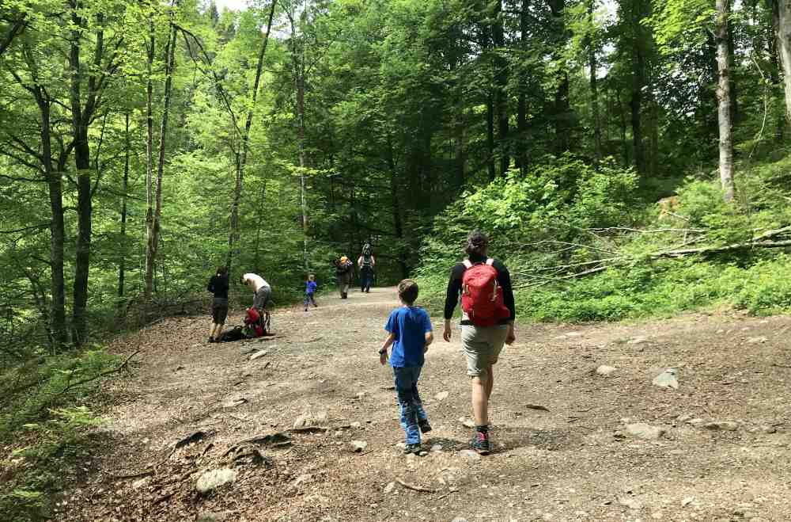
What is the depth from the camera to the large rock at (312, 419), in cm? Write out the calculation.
Edge pixels: (294, 421), (327, 418)
Actual span across the line of sight ≈ 39.6 cm
Apparent span = √((327 - 294)² + (421 - 418)²) = 33 px
Focal length ≈ 450 px
Distance from the camera = focal length × actual span / apparent span = 450 × 39.6 / 33 = 540.0 cm
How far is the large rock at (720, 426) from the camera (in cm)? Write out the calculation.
Edge pixels: (701, 426), (738, 426)
Actual span across the line of sight ≈ 33.1 cm
Apparent span = 738 - 701 = 37 px
Distance from the camera = focal length × actual span / apparent span = 450 × 33.1 / 37 = 402.6 cm
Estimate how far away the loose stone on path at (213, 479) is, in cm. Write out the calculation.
Edge pixels: (195, 487), (236, 471)
Actual span across the line of sight ≈ 41.2 cm
Apparent span = √((236 - 195)² + (487 - 471)²) = 44 px
Distance from the camera = focal length × actual span / apparent span = 450 × 41.2 / 44 = 421.4 cm
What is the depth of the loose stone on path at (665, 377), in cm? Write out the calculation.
Edge pixels: (652, 380), (678, 380)
Actual span across the line of sight ≈ 31.0 cm
Apparent span = 678 - 652 = 26 px
Distance from the camera = focal length × actual span / apparent span = 450 × 31.0 / 26 = 536.5 cm
